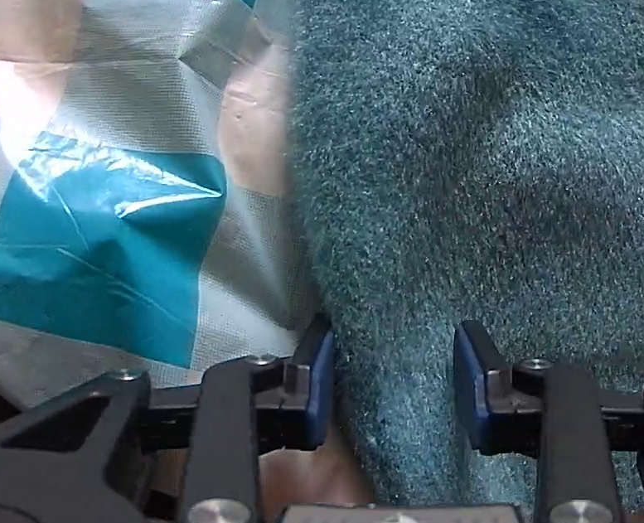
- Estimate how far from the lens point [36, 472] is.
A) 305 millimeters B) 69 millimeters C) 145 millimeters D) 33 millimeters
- B
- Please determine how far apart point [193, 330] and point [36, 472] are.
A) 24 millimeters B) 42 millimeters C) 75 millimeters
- C
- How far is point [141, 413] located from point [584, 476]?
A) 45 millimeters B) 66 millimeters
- B
